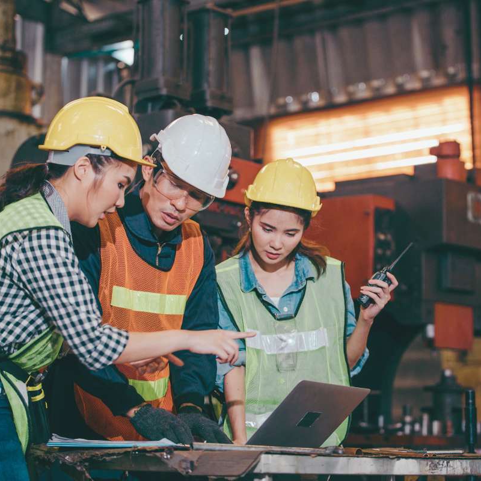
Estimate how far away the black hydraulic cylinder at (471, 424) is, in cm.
260.2
